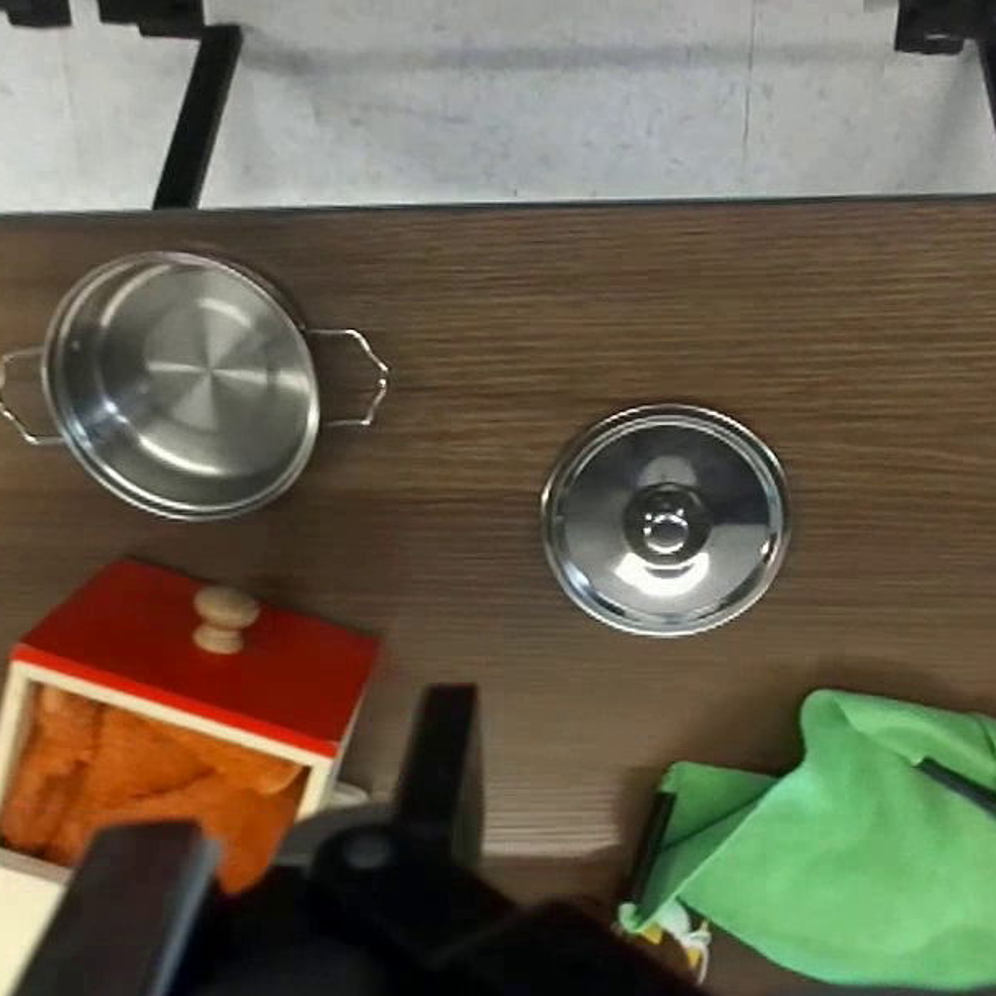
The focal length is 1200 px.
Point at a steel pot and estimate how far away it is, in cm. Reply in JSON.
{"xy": [184, 388], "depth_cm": 47.7}
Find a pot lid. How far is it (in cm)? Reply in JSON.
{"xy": [667, 522], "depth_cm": 49.3}
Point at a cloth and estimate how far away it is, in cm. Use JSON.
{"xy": [890, 872], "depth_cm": 53.9}
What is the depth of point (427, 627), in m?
0.525
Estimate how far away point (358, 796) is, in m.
0.555
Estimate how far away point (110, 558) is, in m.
0.520
